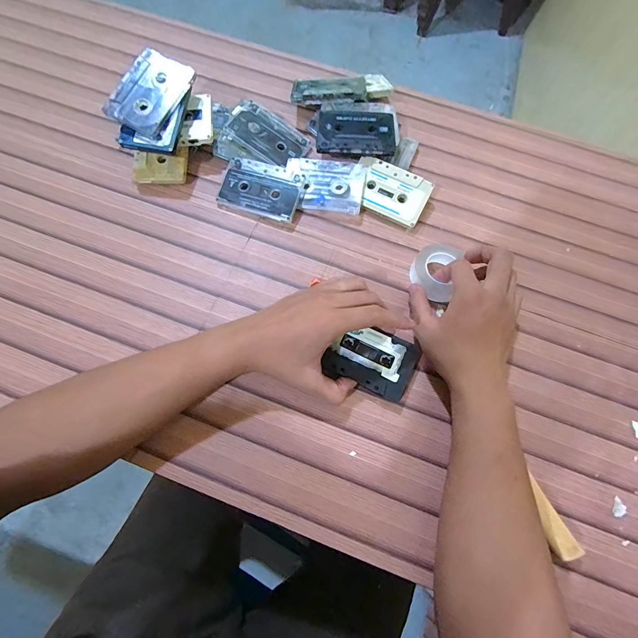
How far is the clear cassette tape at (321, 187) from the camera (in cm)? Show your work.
Edges: (286, 171), (365, 171)
Real size ≈ 10.0 cm
Apparent size = 365 - 286 = 79 px
Focal length ≈ 340 px
Depth = focal length × real size / apparent size = 340 × 10.0 / 79 = 43.0 cm
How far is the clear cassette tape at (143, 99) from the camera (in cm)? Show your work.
Edges: (173, 59), (127, 126)
Real size ≈ 9.6 cm
Apparent size = √((173 - 127)² + (126 - 59)²) = 81 px
Depth = focal length × real size / apparent size = 340 × 9.6 / 81 = 40.3 cm
